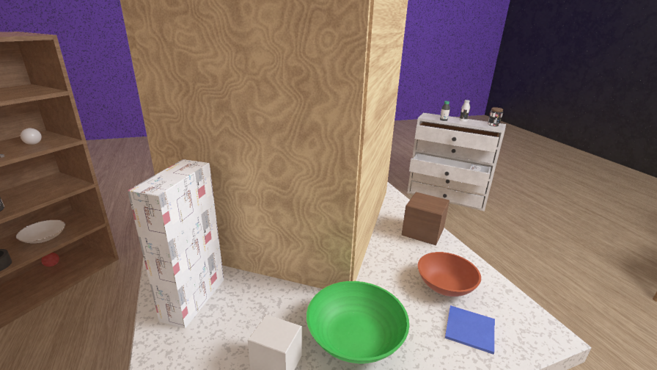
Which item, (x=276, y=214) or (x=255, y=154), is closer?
(x=255, y=154)

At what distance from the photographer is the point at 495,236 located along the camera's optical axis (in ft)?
6.957

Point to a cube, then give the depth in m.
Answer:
(424, 218), 0.611 m

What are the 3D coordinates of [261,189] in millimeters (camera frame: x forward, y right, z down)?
(474, -90, 5)

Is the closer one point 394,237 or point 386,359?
point 386,359

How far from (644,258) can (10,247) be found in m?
3.152

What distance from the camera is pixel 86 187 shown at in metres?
1.598

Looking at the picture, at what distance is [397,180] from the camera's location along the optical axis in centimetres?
280.0

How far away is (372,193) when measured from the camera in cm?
56.1

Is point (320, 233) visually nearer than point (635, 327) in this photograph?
Yes

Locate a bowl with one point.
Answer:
[357,321]

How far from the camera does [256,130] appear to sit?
440 mm

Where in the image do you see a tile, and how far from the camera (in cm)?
[471,329], 45.0 cm

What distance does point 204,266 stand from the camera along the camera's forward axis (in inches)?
18.35

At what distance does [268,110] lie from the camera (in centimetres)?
42.4

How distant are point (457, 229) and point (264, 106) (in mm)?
1998

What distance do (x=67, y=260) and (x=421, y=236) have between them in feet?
6.219

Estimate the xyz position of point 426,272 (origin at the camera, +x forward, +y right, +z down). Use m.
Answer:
(0.540, 0.149, 0.134)

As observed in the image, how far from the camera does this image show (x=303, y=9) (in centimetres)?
36.5

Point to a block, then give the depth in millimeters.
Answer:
[275,345], 367 millimeters

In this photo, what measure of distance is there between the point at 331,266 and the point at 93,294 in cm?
158.2
